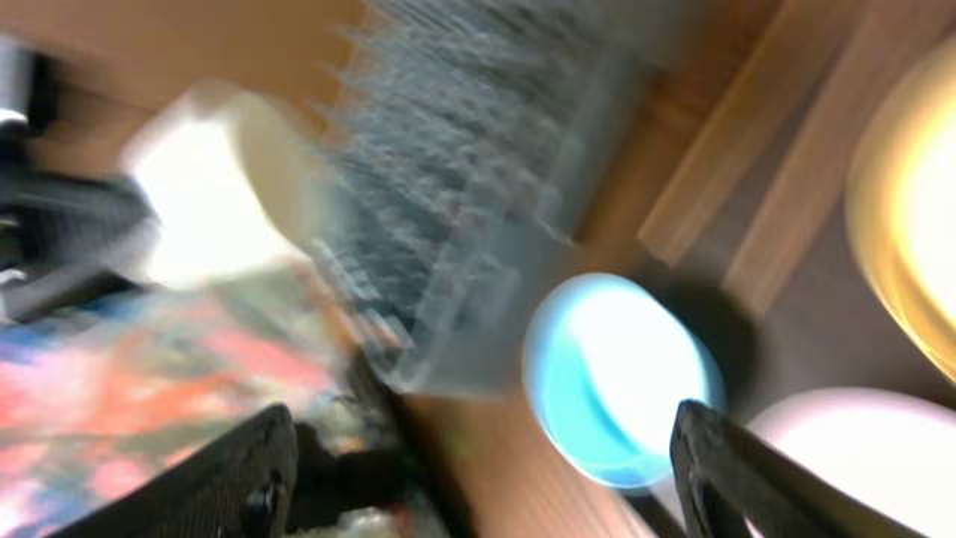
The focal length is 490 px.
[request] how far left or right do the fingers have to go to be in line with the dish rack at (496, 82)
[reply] 1.9 centimeters right.
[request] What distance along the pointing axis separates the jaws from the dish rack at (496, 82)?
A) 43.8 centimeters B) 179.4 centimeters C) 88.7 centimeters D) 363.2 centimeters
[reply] A
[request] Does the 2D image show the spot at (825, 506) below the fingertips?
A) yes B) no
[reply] A
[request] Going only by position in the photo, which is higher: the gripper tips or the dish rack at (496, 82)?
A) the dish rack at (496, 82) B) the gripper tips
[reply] A
